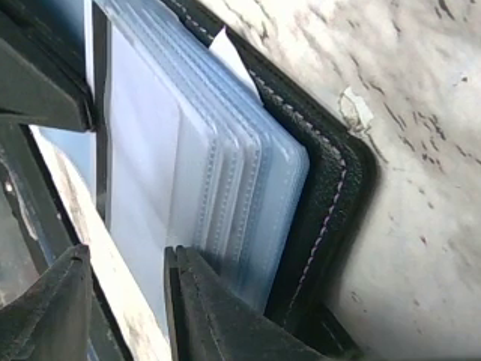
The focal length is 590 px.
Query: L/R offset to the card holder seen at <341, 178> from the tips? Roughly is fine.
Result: Right by 37 mm.
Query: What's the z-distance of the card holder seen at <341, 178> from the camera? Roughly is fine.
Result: 100 mm.
